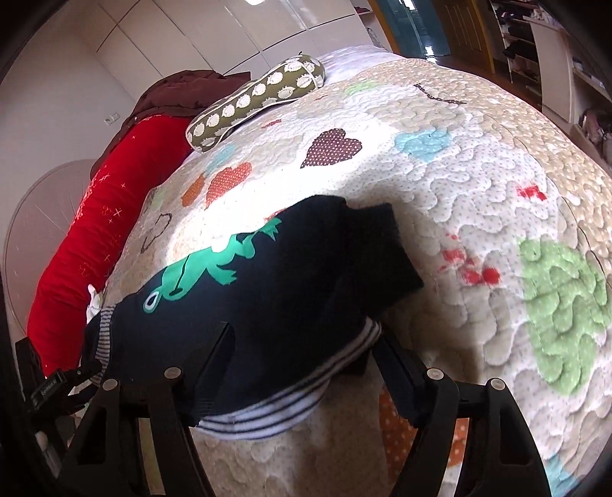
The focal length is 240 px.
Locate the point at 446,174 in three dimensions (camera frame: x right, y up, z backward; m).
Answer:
(0.107, 0.066, -0.141)

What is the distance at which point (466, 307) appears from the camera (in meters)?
0.10

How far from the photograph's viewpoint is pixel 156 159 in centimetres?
59.9

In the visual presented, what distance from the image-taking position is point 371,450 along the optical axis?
0.08 m

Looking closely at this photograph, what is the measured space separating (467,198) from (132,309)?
0.35 meters

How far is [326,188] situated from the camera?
0.670 feet

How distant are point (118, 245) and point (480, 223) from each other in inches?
28.91

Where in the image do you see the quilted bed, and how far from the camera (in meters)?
[478, 161], 0.128 meters

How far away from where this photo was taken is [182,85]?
0.61 metres

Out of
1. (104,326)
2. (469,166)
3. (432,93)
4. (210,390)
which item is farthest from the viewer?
(104,326)

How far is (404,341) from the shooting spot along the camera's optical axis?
107 mm

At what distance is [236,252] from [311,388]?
0.406ft

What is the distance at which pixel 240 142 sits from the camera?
40.8 cm

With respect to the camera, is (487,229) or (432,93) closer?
(487,229)

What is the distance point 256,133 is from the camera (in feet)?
1.27

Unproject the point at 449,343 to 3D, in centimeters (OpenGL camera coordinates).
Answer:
(7.2, -3.9, -9.4)

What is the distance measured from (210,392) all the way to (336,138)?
0.889 ft

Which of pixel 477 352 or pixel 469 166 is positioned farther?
pixel 469 166
